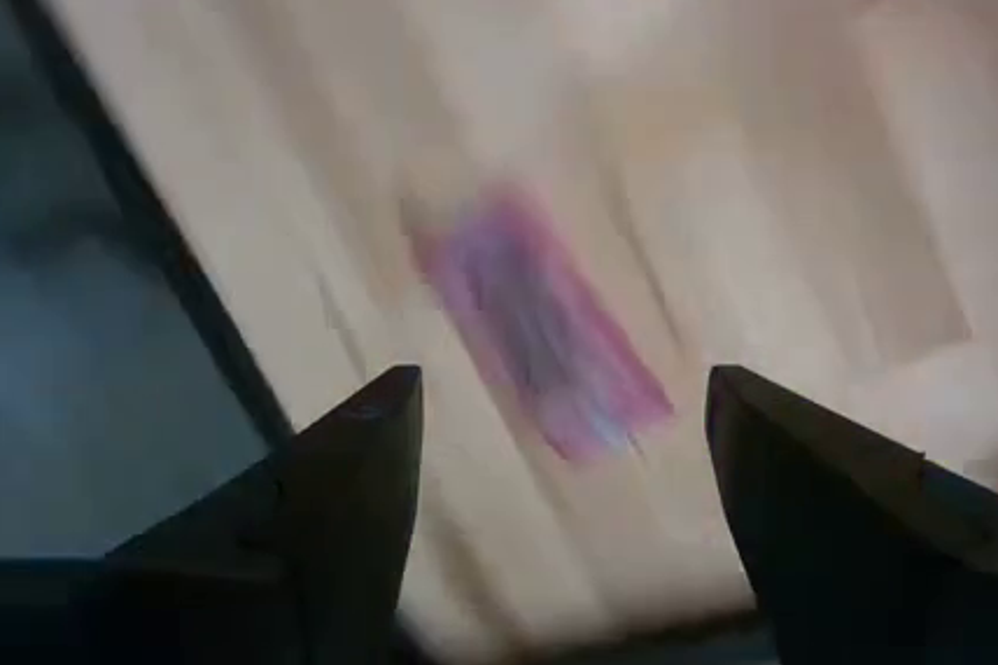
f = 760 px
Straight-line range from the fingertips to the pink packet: 19.9 cm.
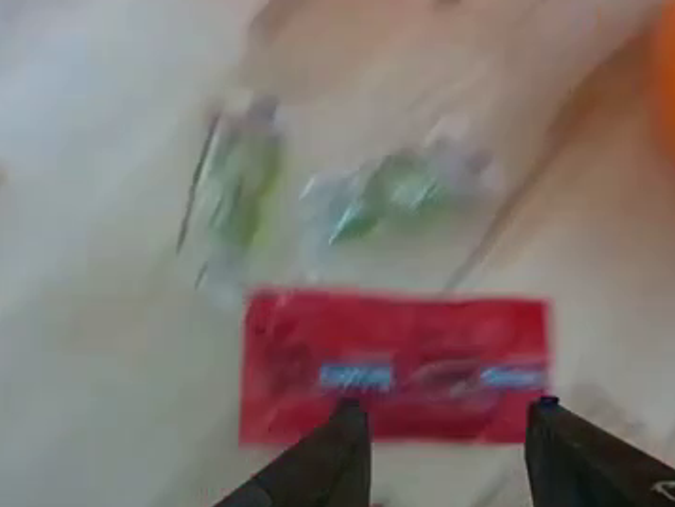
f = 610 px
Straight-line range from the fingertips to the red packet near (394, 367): 11.0 cm.
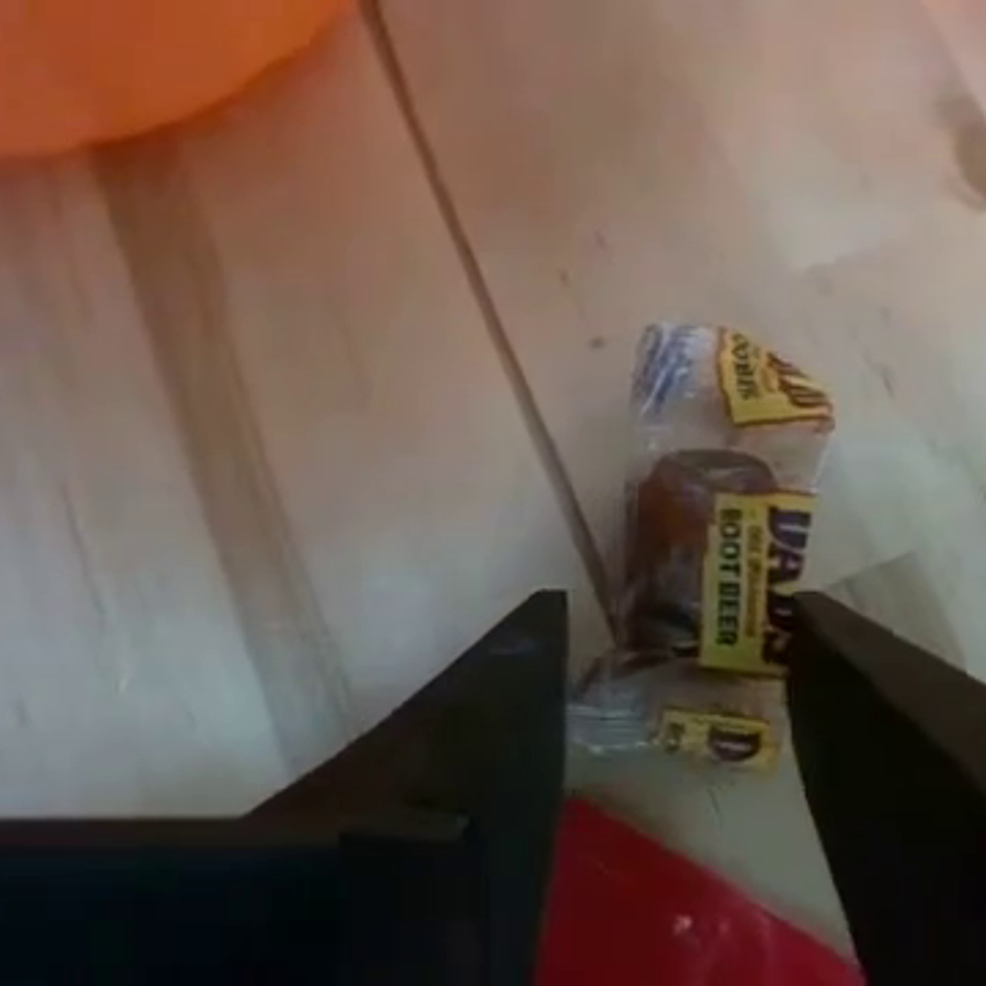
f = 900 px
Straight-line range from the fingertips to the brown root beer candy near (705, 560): 1.2 cm.
